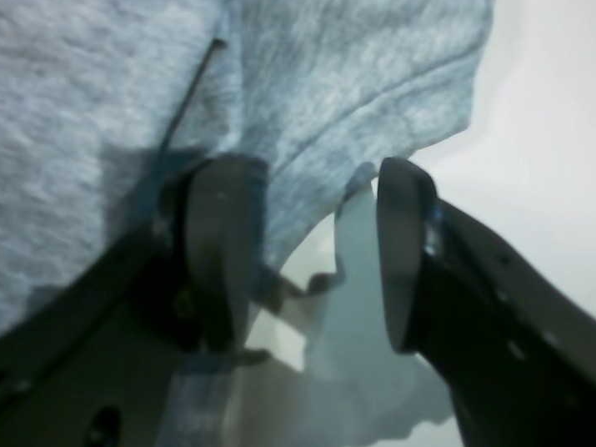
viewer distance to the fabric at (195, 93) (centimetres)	10
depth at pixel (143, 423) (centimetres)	8
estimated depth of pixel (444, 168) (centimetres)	13
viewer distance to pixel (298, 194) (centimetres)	11
